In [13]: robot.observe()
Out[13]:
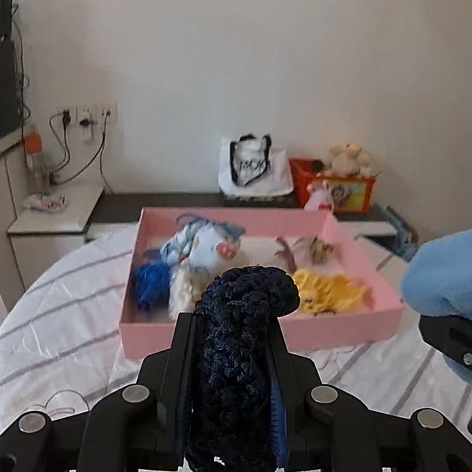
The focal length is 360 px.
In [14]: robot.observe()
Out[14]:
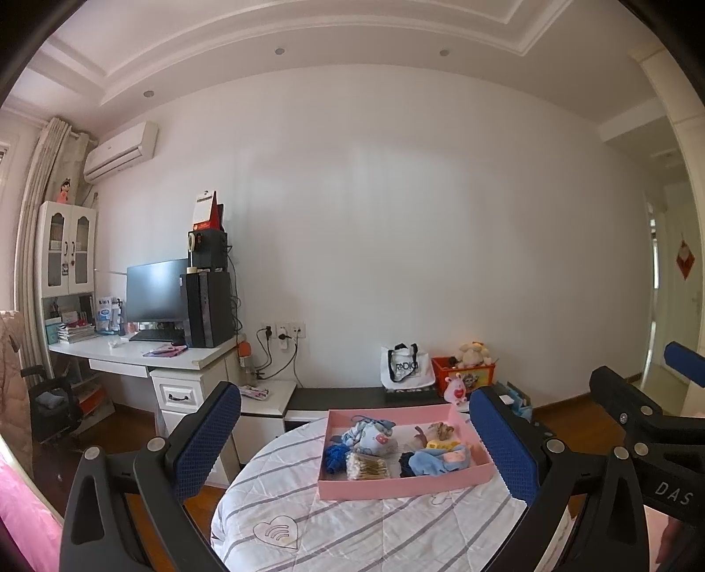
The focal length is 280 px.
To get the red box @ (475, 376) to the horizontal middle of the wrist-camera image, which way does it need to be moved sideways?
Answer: left
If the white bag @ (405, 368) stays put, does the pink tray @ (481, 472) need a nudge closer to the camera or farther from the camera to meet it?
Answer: farther
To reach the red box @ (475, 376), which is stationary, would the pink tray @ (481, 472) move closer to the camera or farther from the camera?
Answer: farther
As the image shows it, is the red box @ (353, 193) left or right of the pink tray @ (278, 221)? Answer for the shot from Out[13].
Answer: right
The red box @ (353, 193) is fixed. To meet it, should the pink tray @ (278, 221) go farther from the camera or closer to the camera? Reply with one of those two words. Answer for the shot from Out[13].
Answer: farther
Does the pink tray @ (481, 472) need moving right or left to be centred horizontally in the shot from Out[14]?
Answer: left
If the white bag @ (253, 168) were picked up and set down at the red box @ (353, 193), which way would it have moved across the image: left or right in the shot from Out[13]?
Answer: right
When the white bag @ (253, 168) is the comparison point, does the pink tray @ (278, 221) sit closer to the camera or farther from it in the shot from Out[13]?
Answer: closer
